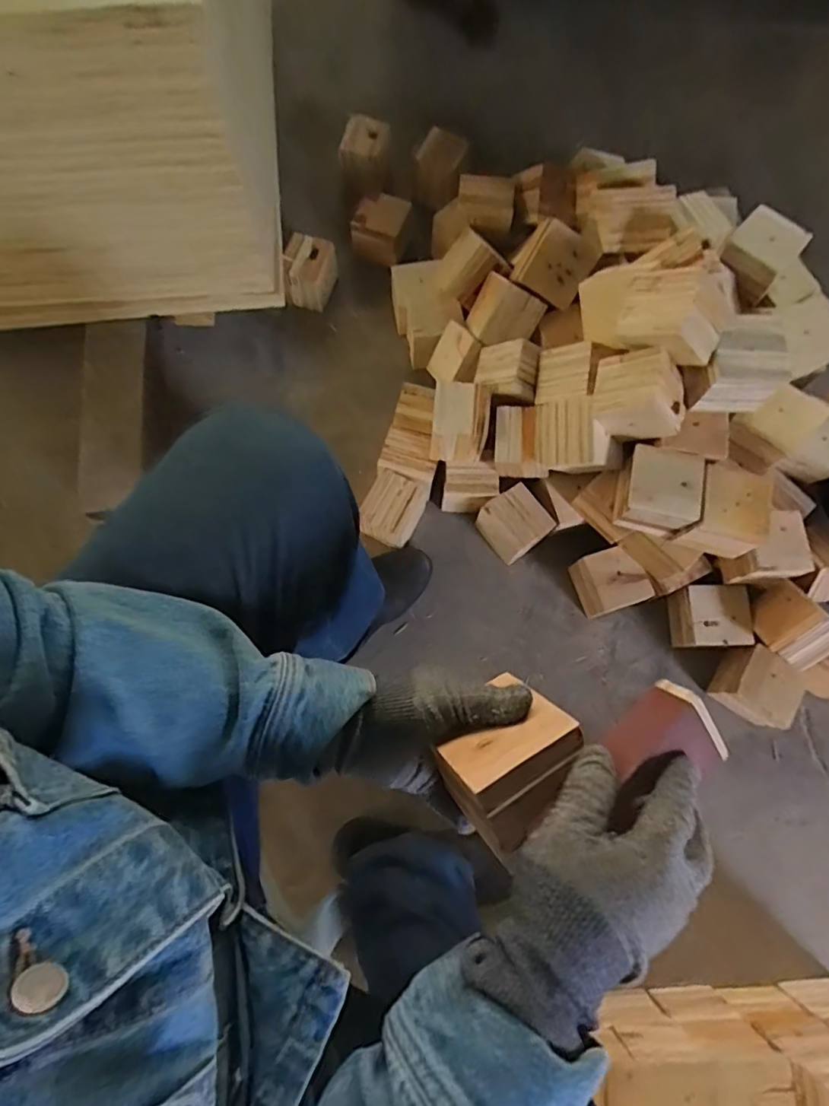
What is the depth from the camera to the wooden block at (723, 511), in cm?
76.4
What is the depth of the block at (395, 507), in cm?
92.1
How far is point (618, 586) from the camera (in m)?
0.88
